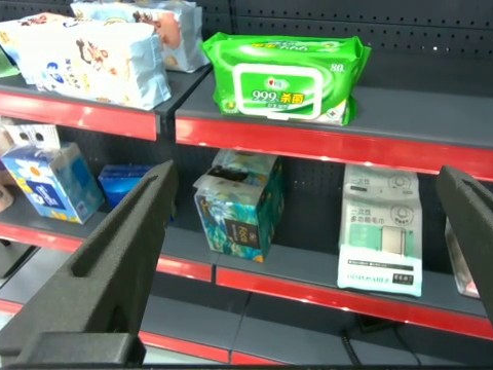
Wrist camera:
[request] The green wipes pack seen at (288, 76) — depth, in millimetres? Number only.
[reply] 417
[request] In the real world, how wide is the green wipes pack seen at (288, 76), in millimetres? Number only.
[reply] 106
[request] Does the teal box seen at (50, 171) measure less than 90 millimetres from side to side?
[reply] no
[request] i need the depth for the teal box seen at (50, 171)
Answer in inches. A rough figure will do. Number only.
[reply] 28
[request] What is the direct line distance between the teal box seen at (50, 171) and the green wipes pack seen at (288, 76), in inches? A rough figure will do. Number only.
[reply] 23
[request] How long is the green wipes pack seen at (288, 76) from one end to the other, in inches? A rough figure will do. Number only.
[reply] 7
